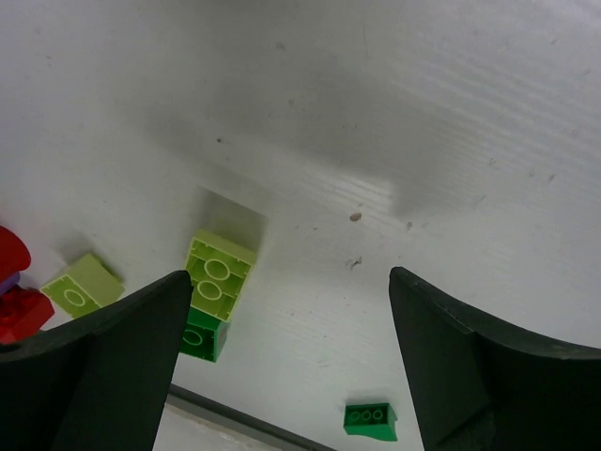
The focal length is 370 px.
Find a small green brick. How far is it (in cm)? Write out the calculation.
Location: (370, 418)
Endpoints: (344, 421), (395, 421)
Size in pixels = 395 - 344 = 51 px
Physical size ≈ 3.4 cm
Depth = focal length × physical size / size in pixels = 370 × 3.4 / 51 = 24.7 cm
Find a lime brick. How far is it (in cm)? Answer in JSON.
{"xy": [218, 272], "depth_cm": 18.5}
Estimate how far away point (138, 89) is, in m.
0.158
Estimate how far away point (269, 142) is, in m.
0.159
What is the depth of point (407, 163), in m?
0.152
